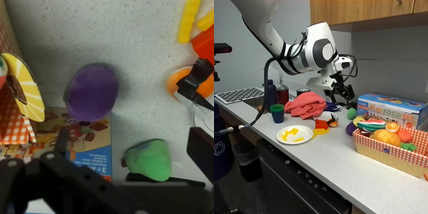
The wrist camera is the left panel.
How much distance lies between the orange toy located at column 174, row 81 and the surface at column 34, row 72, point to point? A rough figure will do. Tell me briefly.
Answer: The distance is about 8 in.
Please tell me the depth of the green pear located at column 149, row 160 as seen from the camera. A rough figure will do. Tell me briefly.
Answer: That's 15 in.
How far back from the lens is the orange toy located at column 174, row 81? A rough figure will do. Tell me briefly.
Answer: About 12 in from the camera.
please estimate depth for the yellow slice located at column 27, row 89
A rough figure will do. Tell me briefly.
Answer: 8 in, roughly.
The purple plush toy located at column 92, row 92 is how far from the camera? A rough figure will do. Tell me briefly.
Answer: Its depth is about 11 in.
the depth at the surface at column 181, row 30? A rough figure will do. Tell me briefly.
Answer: 11 in, roughly.
